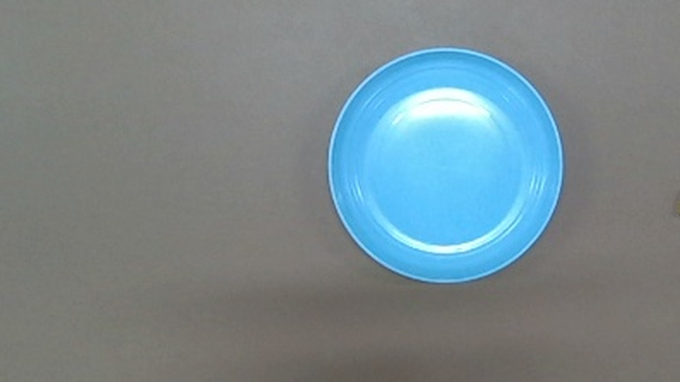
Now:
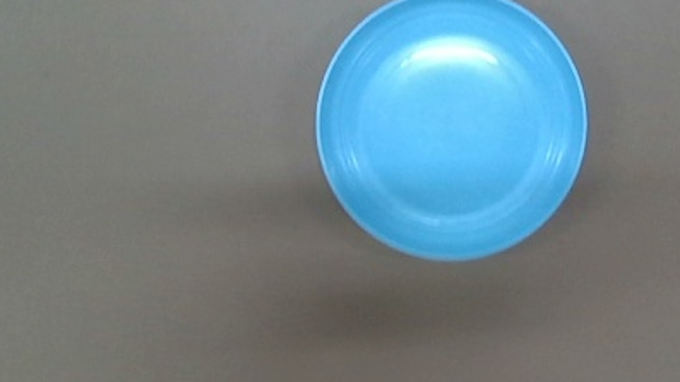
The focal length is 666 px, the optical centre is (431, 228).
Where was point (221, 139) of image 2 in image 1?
[245, 180]
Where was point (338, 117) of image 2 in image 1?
[347, 159]
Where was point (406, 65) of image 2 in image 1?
[405, 115]
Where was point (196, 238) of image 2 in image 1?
[221, 268]
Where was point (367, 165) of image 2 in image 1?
[372, 201]
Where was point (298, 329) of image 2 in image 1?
[311, 350]
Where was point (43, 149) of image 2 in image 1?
[90, 191]
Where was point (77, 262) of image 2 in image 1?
[115, 291]
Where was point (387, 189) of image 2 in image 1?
[390, 222]
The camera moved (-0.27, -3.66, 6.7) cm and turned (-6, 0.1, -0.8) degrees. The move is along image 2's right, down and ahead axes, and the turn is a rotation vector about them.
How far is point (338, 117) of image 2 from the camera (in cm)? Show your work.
Same point in image 1: (347, 159)
Lens distortion: small
Without the rotation = (347, 159) rotated by (6, -0.1, 0.8) degrees = (346, 86)
Shift in y = 86 − 117 = -31 px
Pixels from centre = 86 − 228 = -142 px
Depth = (focal length × move down − pixels from centre × move ahead) ÷ shift = (666 × (-3.66) − (-142) × 6.7) ÷ (-31) = (-2437.56 − (-951.4)) ÷ (-31) = -1486.16 ÷ (-31) = 47.9 cm
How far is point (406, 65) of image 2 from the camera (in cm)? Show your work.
Same point in image 1: (405, 115)
Lens distortion: small
Without the rotation = (405, 115) rotated by (6, -0.1, 0.8) degrees = (405, 41)
Shift in y = 41 − 65 = -24 px
Pixels from centre = 41 − 228 = -187 px
Depth = (focal length × move down − pixels from centre × move ahead) ÷ shift = (666 × (-3.66) − (-187) × 6.7) ÷ (-24) = (-2437.56 − (-1252.9)) ÷ (-24) = -1184.66 ÷ (-24) = 49.4 cm
